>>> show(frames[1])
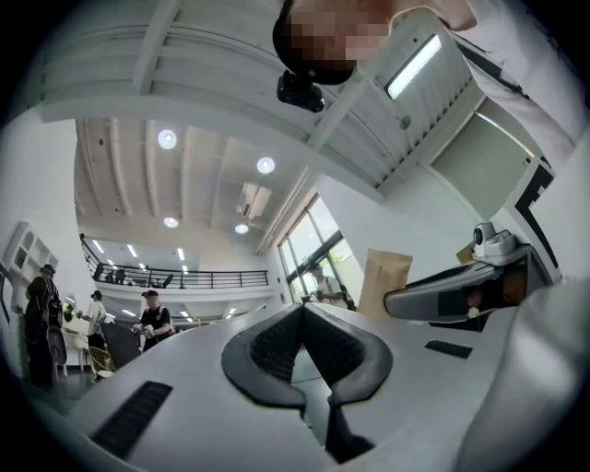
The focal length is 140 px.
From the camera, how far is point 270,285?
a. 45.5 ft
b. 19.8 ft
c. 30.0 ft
b.
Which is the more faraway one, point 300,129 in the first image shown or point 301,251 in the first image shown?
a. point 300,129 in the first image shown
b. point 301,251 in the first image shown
b.
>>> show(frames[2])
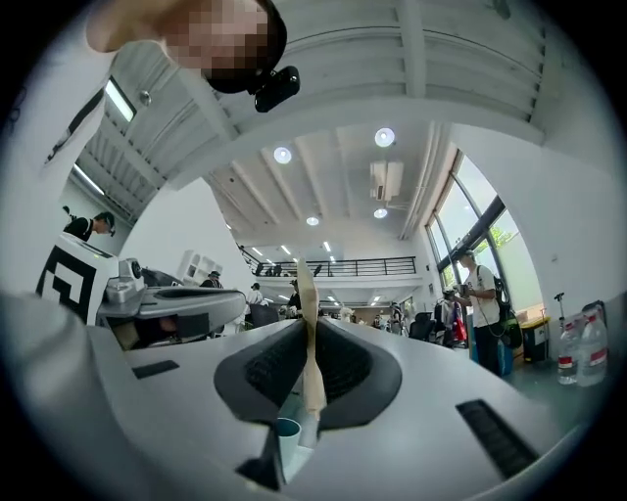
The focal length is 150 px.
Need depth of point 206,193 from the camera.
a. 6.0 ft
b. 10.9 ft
b.
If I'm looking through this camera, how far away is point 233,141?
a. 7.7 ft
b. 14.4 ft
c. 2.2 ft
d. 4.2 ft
d.
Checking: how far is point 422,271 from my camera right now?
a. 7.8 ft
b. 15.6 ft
b.
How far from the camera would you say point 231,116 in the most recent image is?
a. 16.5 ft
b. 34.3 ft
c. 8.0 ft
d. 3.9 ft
d.
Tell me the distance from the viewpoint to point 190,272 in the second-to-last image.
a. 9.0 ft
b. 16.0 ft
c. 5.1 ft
b.
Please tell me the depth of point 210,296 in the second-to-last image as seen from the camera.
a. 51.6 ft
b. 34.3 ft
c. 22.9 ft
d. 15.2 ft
d.
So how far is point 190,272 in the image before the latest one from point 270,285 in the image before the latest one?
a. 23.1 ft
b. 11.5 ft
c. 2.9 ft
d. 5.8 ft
b.
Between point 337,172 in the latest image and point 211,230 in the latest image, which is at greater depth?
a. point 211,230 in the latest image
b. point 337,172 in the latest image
b.
